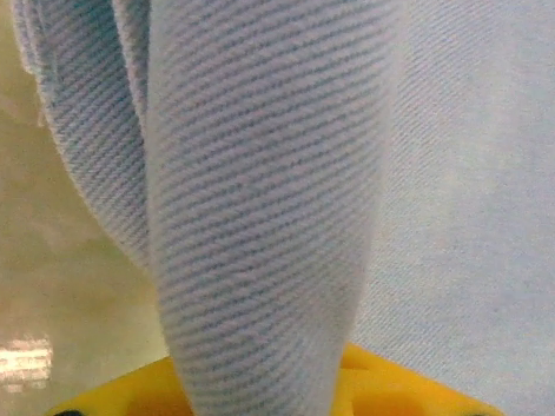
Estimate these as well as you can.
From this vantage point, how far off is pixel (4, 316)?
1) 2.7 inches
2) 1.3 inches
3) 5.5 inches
3
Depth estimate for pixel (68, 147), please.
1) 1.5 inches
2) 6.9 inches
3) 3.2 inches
3
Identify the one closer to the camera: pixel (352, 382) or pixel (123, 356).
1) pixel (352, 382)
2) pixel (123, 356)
1
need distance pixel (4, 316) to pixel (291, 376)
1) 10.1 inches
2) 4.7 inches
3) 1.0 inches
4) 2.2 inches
2
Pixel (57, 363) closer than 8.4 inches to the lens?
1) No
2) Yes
2
